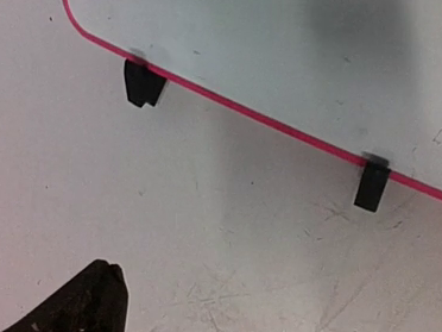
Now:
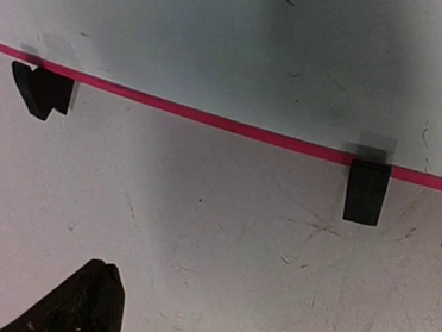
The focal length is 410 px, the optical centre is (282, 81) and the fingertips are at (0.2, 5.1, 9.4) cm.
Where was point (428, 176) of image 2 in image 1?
[414, 181]
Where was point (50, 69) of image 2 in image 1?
[151, 69]
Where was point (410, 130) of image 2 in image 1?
[405, 147]
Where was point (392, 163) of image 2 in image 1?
[391, 168]
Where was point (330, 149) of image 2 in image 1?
[353, 153]
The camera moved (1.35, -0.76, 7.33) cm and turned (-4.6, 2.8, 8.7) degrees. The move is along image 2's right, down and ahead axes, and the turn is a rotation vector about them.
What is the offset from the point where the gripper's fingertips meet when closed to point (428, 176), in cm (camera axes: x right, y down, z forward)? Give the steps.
In image 1: (414, 181)
Lens distortion: significant, but it mostly cancels in the depth
Corrected for the turn = (414, 181) rotated by (4.6, -2.8, -8.7) degrees = (401, 127)
Parallax in y = 127 - 176 = -49 px
Pixels from centre = 127 - 81 = 46 px
Depth = (focal length * move down - pixels from centre * move ahead) / parallax = (410 * (-0.76) - 46 * 7.33) / (-49) = (-311.6 - 337.18) / (-49) = -648.78 / (-49) = 13.2 cm
Right of the camera ≈ 5.0 cm
Down from the camera ≈ 3.3 cm
Offset = (right, down, depth) - fingertips = (5.0, 3.3, 13.2) - (0.2, 5.1, 9.4) = (4.8, -1.8, 3.8) cm
Between the fingers? no
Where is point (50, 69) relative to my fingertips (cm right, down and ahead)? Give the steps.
In image 1: (151, 69)
Lens distortion: too large to triangulate
Depth ≈ 17.4 cm
Right of the camera ≈ -11.1 cm
Down from the camera ≈ -0.6 cm
Offset = (right, down, depth) - fingertips = (-11.1, -0.6, 17.4) - (0.2, 5.1, 9.4) = (-11.3, -5.7, 8.0) cm
Between the fingers? no
